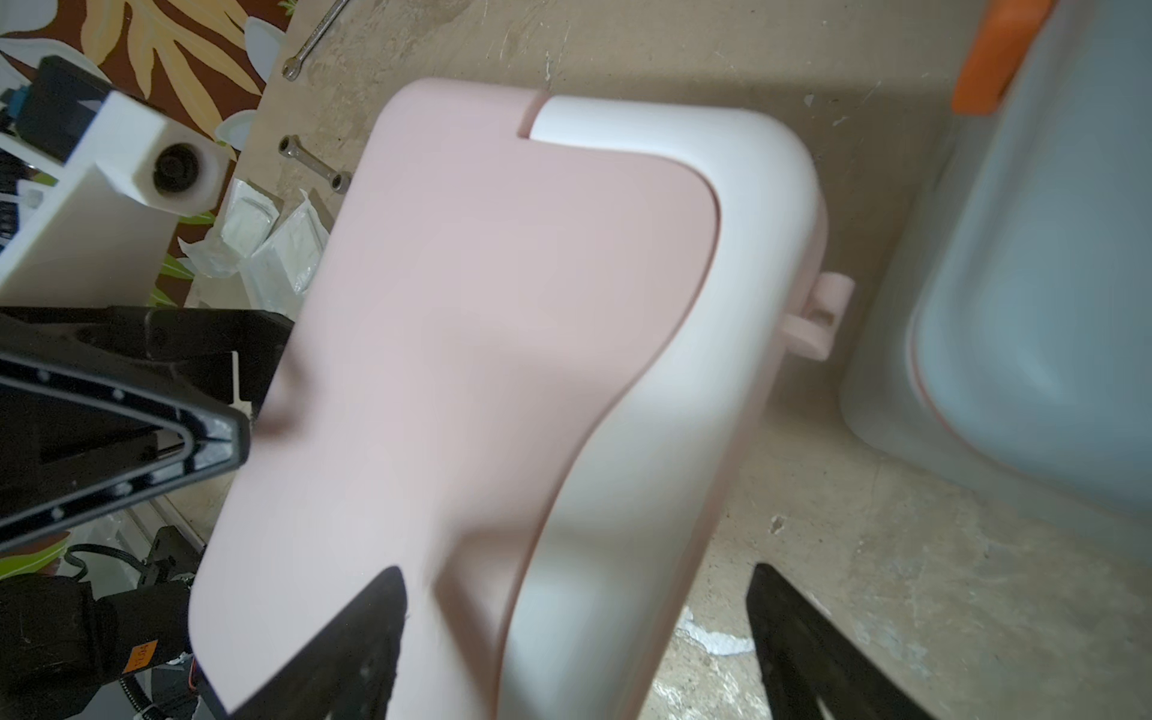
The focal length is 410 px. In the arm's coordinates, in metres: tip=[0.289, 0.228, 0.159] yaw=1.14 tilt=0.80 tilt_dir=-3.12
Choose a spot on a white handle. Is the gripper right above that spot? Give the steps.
White handle: at (573, 642)
Going straight down, the gripper lands at: (575, 589)
Gap right in the picture ~ 0.002 m
Gap up in the picture ~ -0.008 m
Picture right, in the arm's axes = (cos(yaw), sin(yaw)) = (cos(1.14), sin(1.14)) = (0.418, 0.909)
Picture up, in the arm's axes = (-sin(yaw), cos(yaw)) = (-0.909, 0.418)
Move = gap right * picture right + gap up * picture up = 0.002 * (0.418, 0.909) + (-0.008) * (-0.909, 0.418) = (0.008, -0.002) m
Goal = tip + move = (0.289, 0.228) + (0.008, -0.002) = (0.297, 0.226) m
Length of the move = sqrt(0.008**2 + (-0.002)**2) = 0.008 m
Lined up (within 0.02 m)? 0.008 < 0.02, so yes
